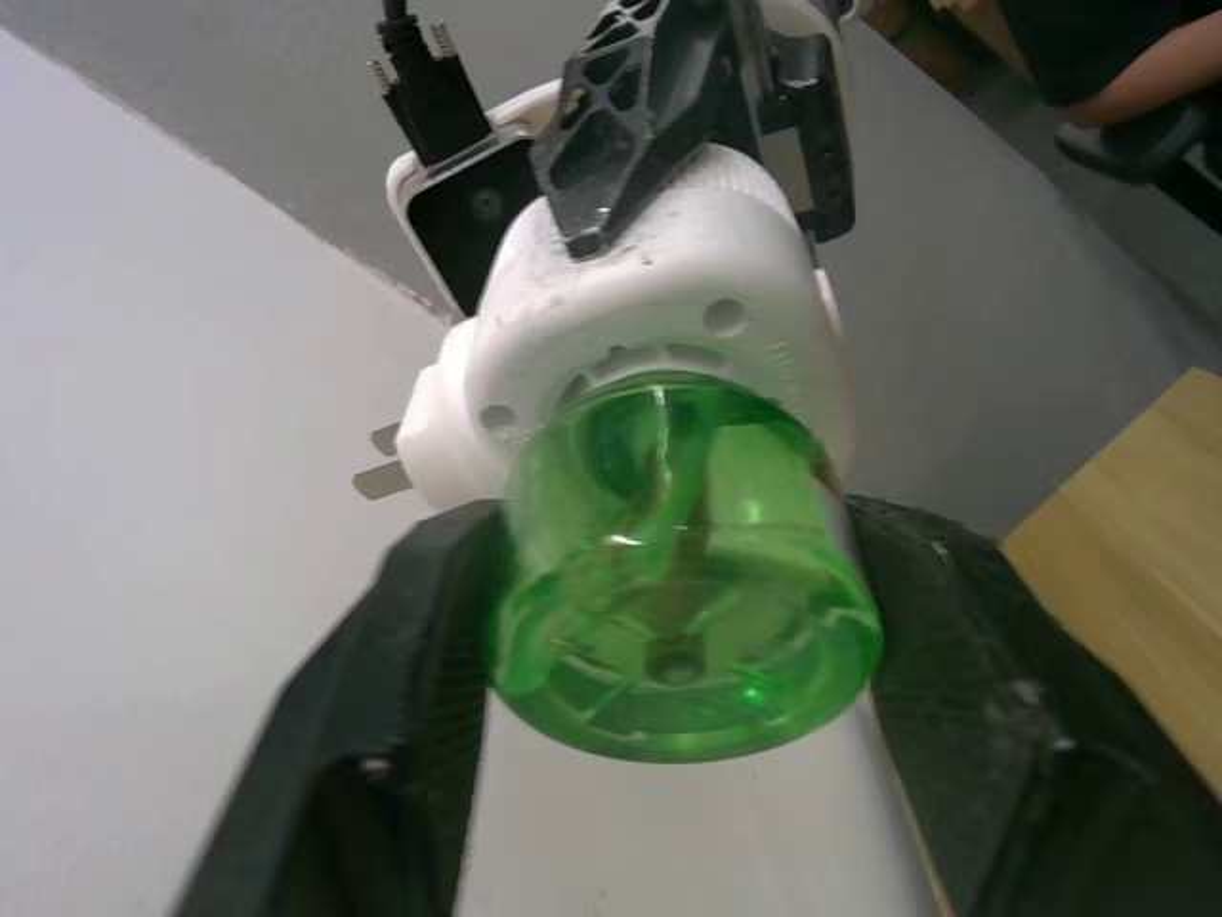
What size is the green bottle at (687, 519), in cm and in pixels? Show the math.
True span ≈ 4.8 cm
Edge pixels: (687, 375), (687, 761)
Apparent span = 761 - 375 = 386 px
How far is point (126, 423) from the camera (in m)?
0.377
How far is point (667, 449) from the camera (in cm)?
8.4
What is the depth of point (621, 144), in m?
0.105
